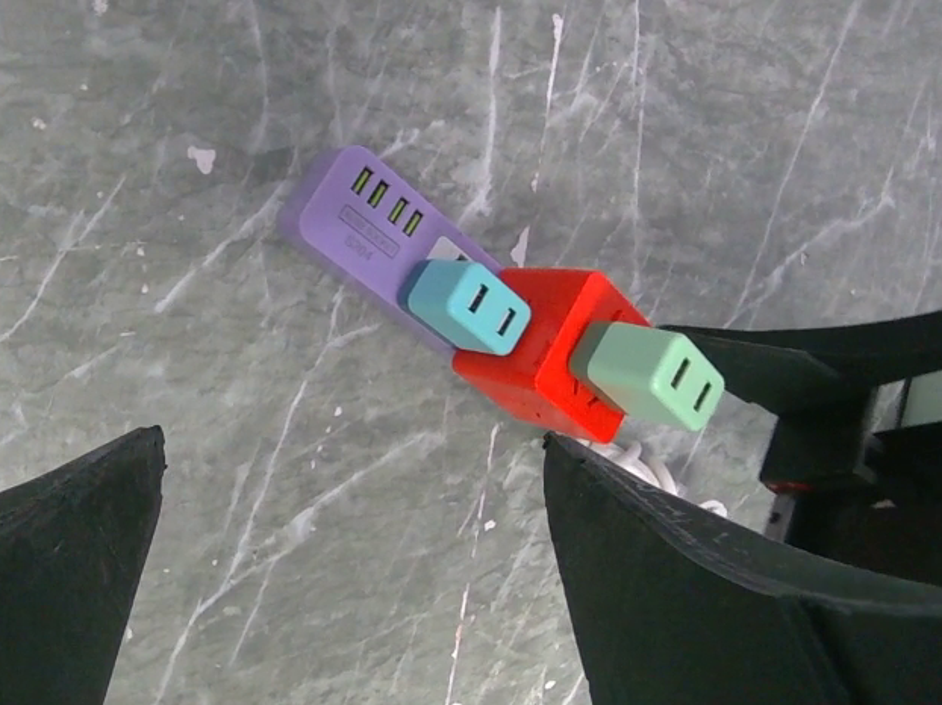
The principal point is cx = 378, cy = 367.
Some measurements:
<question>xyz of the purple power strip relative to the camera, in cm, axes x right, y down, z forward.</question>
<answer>(-0.8, -6.5, 28.7)</answer>
